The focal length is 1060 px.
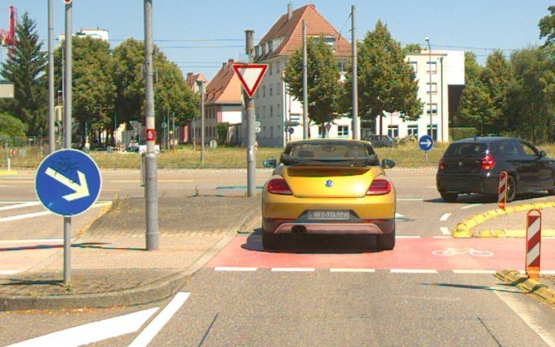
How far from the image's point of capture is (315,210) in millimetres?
13279

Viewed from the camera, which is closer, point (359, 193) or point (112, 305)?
point (112, 305)

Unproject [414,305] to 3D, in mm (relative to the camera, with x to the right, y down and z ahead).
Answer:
(1239, 1138, 9560)

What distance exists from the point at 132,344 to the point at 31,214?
15802 mm

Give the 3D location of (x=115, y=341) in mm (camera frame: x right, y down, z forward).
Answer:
(-1189, 1179, 8009)

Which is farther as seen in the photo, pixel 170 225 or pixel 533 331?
pixel 170 225

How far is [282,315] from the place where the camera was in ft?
29.7

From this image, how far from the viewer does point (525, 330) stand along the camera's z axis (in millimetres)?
8295

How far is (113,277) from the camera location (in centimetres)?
1061

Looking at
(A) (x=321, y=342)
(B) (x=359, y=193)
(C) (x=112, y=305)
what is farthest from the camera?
(B) (x=359, y=193)

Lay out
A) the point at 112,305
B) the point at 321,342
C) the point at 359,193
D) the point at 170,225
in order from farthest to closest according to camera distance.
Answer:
1. the point at 170,225
2. the point at 359,193
3. the point at 112,305
4. the point at 321,342

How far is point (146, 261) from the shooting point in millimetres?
13080

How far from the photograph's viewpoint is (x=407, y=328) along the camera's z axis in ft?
27.8

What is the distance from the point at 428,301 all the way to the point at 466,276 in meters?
1.69

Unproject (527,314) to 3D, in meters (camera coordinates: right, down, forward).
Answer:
(2.17, 1.17, 9.13)

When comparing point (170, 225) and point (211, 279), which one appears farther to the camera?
point (170, 225)

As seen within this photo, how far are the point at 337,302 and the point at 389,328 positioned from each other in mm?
1300

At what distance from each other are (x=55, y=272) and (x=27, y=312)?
10.2 ft

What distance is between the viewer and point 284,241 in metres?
14.3

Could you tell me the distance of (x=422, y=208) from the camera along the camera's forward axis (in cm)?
2225

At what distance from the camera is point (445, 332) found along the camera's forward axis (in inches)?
328

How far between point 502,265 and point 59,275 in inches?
199

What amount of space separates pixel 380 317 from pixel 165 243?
6.73 m
